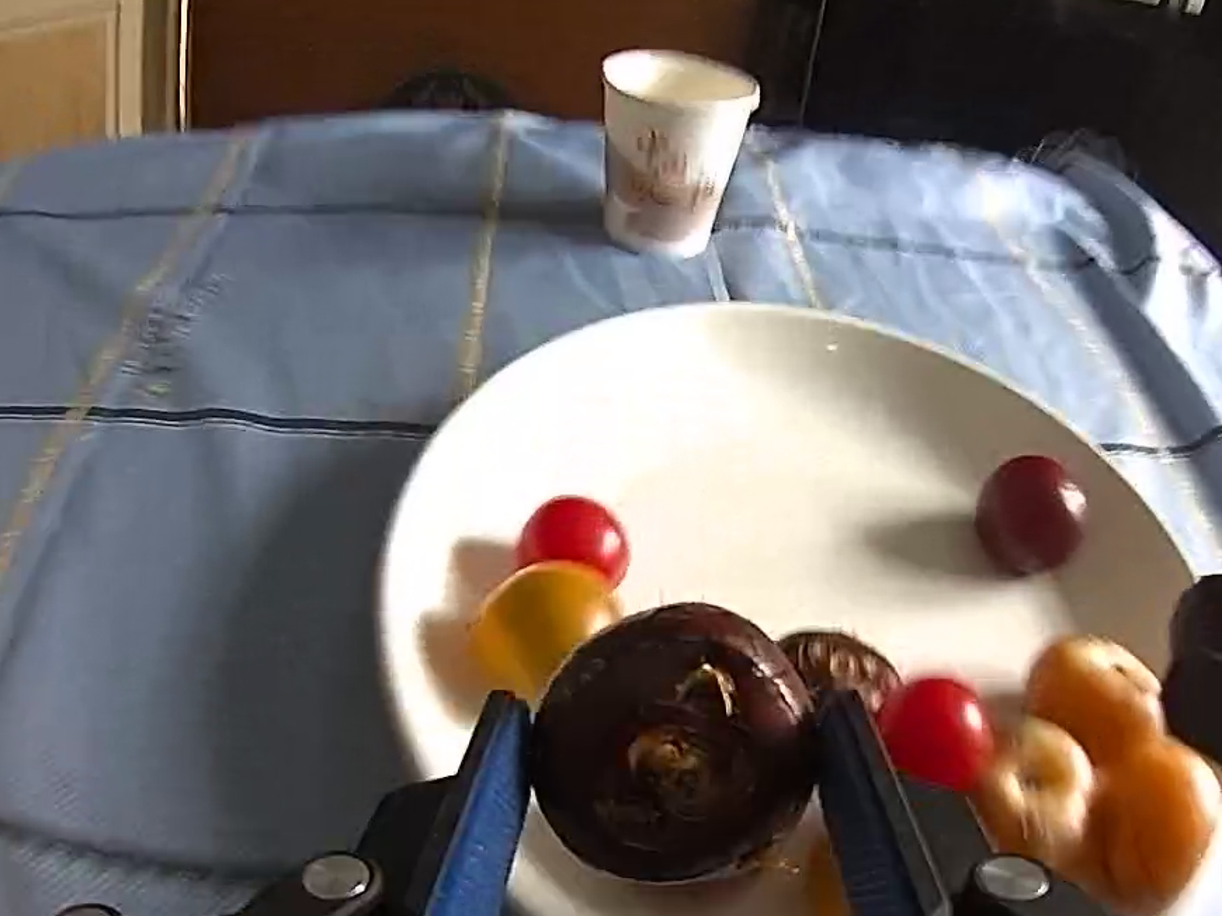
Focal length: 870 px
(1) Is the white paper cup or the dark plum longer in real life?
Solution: white paper cup
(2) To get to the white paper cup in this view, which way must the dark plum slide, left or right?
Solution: left
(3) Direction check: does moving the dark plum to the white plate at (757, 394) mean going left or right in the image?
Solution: left
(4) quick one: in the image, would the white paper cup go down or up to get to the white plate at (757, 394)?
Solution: down
